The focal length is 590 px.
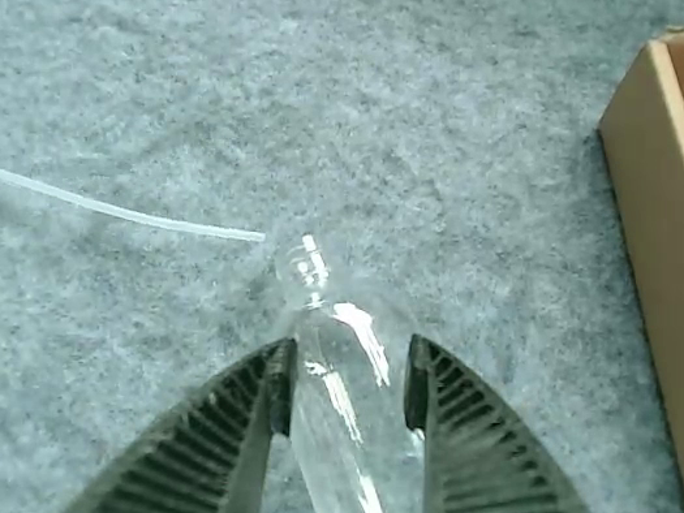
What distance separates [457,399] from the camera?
4.17 inches

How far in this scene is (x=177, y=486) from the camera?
0.09 metres

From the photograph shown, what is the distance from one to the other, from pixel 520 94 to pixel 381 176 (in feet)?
0.21

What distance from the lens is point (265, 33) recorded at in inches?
8.88

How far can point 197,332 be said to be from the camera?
6.95 inches

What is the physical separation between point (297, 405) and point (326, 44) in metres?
0.14

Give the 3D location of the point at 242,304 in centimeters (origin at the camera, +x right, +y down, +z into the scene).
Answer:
(-3.0, 1.5, 18.1)

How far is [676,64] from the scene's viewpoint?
0.18 metres

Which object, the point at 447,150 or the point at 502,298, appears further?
the point at 447,150

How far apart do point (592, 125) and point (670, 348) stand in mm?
87

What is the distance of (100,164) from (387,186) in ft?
0.32

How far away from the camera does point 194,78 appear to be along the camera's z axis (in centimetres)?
21.5

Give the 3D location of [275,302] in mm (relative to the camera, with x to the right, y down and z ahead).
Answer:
(-20, 14, 181)

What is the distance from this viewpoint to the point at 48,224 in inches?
7.47

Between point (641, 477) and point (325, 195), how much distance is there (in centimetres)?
12.5

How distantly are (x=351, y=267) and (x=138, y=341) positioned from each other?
67 millimetres

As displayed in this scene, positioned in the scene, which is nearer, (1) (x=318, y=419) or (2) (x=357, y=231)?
(1) (x=318, y=419)

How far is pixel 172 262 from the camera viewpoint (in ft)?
0.61

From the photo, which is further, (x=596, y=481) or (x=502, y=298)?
(x=502, y=298)

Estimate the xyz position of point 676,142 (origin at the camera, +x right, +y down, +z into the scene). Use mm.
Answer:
(92, -31, 160)

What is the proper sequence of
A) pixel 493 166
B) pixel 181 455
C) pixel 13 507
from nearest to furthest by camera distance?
pixel 181 455 < pixel 13 507 < pixel 493 166

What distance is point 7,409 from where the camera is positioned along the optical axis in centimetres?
16.6

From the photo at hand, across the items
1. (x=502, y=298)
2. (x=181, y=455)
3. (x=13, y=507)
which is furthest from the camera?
(x=502, y=298)
